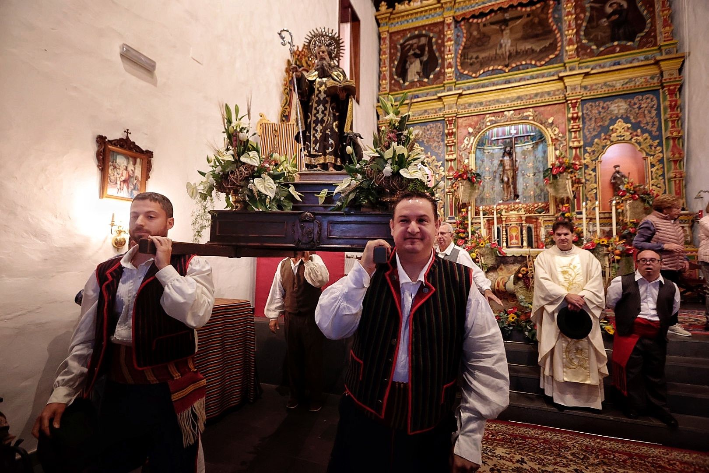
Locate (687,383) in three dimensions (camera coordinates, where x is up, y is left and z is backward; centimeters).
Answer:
(-166, -377, -381)

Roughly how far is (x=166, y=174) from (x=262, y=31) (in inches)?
139

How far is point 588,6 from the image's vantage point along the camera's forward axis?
9.83 metres

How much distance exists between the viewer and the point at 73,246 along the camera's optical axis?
2941 mm

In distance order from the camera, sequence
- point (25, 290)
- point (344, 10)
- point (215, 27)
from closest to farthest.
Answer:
point (25, 290)
point (215, 27)
point (344, 10)

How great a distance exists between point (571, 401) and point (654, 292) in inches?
57.5

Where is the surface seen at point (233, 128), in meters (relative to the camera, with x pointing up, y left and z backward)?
(0.72, 0.80, -2.24)

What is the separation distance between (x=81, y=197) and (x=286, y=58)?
16.3ft

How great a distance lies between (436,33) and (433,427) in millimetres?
12782

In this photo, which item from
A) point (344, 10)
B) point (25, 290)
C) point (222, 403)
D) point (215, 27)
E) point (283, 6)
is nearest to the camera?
point (25, 290)

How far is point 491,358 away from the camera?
149 cm

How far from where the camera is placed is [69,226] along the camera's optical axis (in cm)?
291

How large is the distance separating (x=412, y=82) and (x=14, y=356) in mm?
11879

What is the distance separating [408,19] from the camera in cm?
1169

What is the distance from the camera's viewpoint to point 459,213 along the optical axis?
33.3 ft

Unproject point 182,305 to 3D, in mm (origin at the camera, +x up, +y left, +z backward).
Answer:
(-349, 867, -1695)

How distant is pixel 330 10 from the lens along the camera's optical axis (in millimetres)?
8508

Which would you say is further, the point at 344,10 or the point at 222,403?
the point at 344,10

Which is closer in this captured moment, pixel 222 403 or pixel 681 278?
pixel 222 403

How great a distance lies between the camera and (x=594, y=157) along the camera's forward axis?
30.7ft

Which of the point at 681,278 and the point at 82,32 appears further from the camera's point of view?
the point at 681,278

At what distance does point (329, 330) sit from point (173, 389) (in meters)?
0.98

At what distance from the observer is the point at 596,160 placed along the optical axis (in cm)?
933
